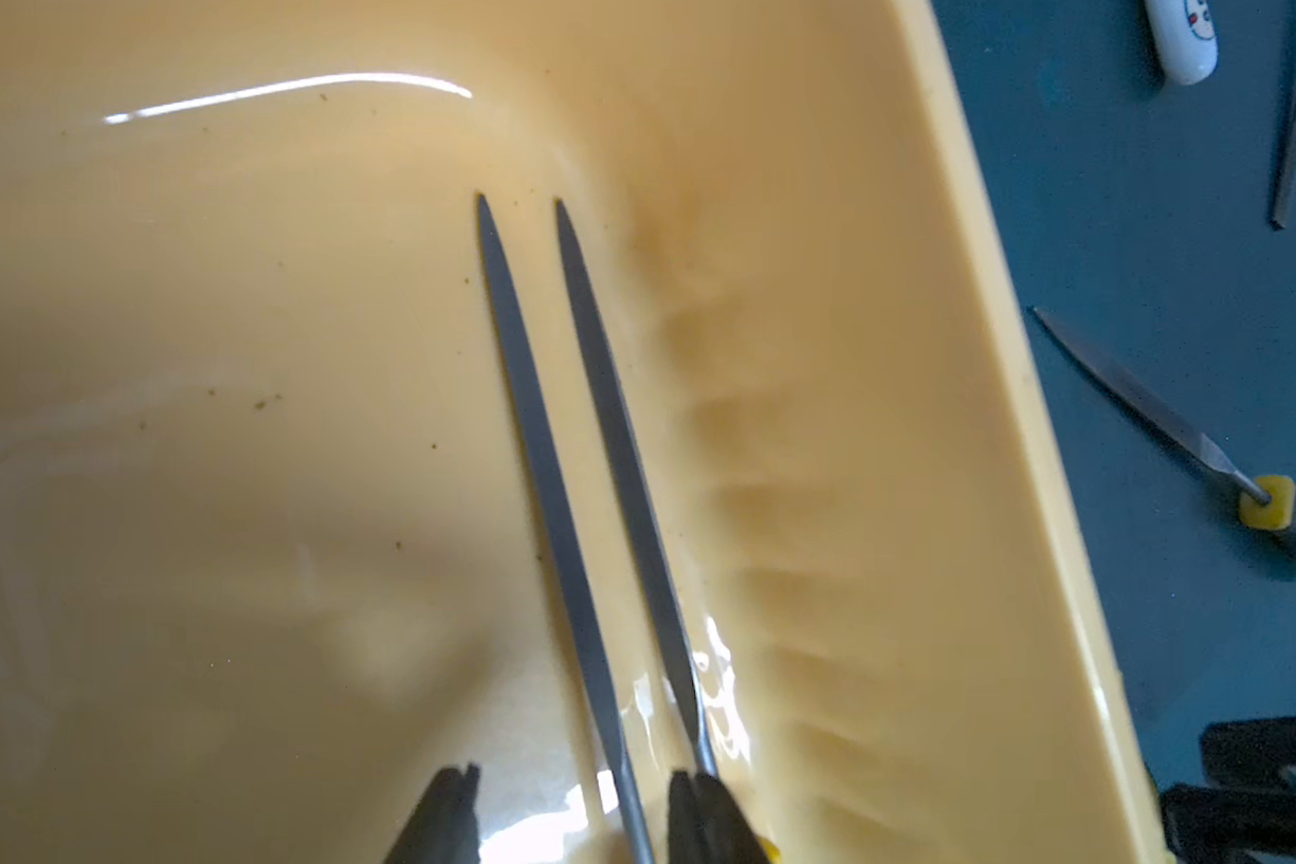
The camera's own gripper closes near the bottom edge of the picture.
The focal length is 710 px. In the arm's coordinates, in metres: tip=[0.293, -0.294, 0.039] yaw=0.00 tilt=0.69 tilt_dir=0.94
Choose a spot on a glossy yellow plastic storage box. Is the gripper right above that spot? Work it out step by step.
Glossy yellow plastic storage box: at (67, 584)
Spot straight below the gripper: (515, 749)
Error right in the image ≈ -0.063 m
Error up in the image ≈ 0.030 m
Image right, in the arm's axes = (cos(yaw), sin(yaw)) = (cos(0.00), sin(0.00)) = (1.000, 0.000)
Image up, in the arm's axes = (-sin(yaw), cos(yaw)) = (0.000, 1.000)
Move = error right × image right + error up × image up = -0.063 × (1.000, 0.000) + 0.030 × (0.000, 1.000) = (-0.063, 0.030) m
Target = tip + move = (0.293, -0.294) + (-0.063, 0.030) = (0.230, -0.264) m
Length of the move = √((-0.063)² + 0.030²) = 0.070 m
Lined up (within 0.02 m)? 0.070 ≥ 0.02, so no
